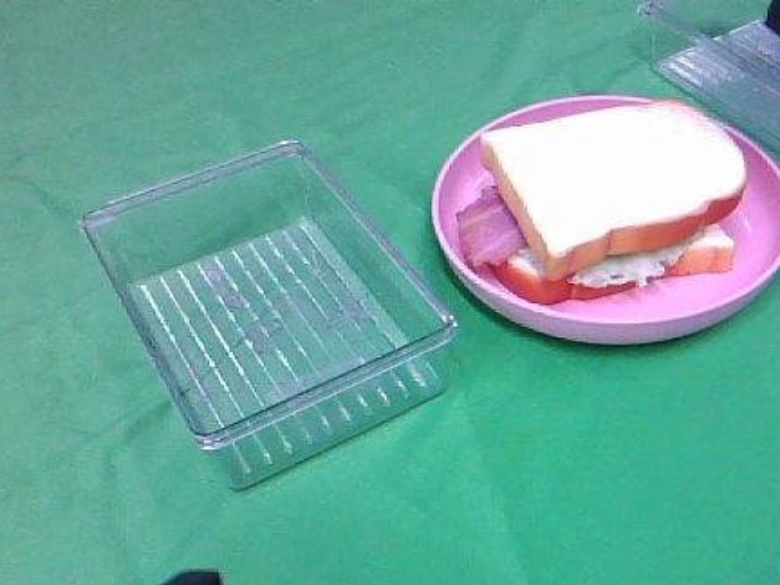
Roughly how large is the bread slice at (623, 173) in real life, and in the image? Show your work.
Real span ≈ 13.9 cm
Opposite edges: (510, 208), (733, 141)
Span in the image = √((733 − 510)² + (208 − 141)²) = 233 px
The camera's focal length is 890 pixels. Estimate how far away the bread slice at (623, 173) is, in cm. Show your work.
Distance from the camera = focal length × real span / span in the image = 890 × 13.9 / 233 = 53.1 cm
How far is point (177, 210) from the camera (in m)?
0.516
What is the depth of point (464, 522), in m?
0.416
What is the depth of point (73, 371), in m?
0.481
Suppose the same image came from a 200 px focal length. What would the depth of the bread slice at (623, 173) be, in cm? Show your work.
Distance from the camera = focal length × real span / span in the image = 200 × 13.9 / 233 = 11.9 cm
